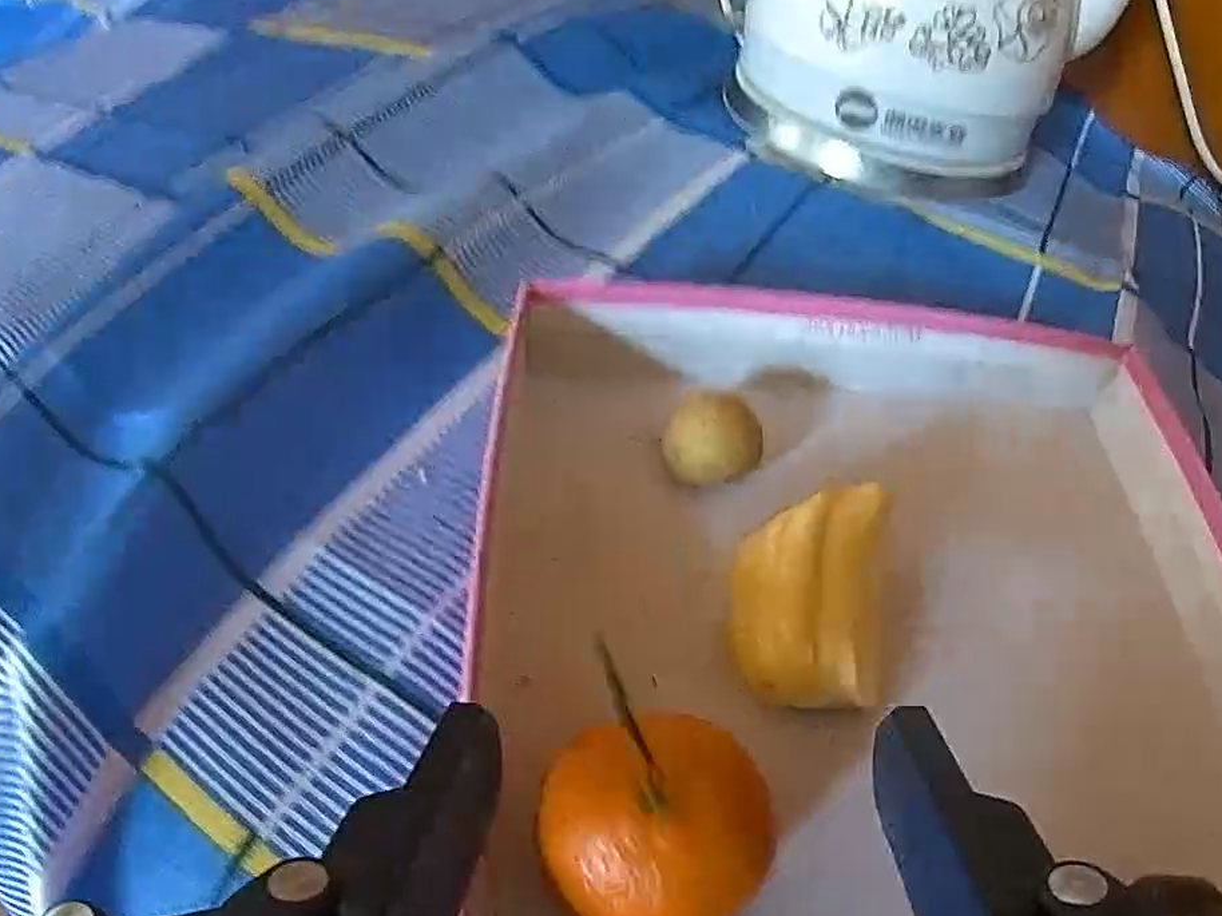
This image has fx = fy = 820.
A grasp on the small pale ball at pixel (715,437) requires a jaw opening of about 2.4 cm.
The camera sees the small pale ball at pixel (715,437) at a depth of 19.3 cm.
